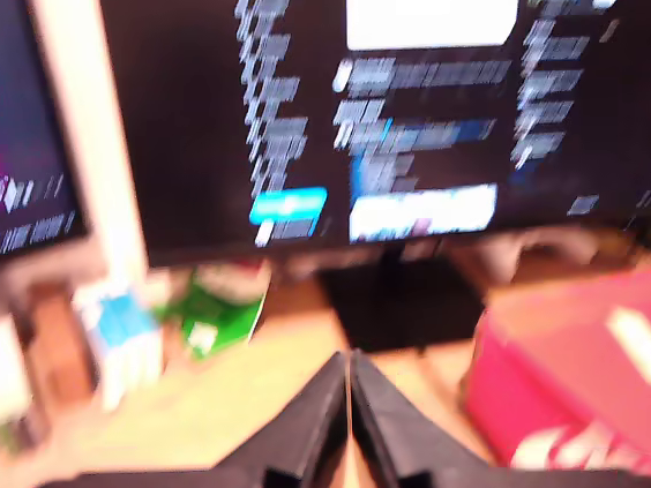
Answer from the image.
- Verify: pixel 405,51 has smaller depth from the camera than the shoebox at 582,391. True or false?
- false
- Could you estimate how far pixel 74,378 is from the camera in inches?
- 18.2 inches
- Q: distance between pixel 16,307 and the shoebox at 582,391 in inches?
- 21.0 inches
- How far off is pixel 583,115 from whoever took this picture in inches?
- 20.0 inches
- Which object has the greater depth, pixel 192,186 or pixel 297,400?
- pixel 192,186
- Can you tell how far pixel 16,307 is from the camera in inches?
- 21.6 inches
